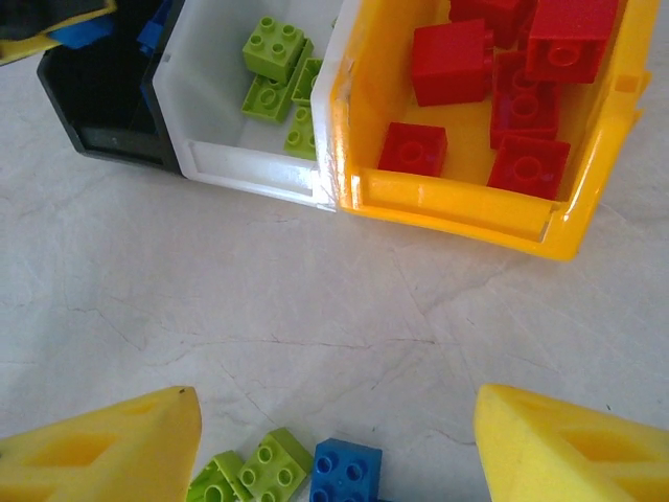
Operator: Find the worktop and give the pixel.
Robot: (314, 303)
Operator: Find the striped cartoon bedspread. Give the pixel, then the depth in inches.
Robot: not in this picture
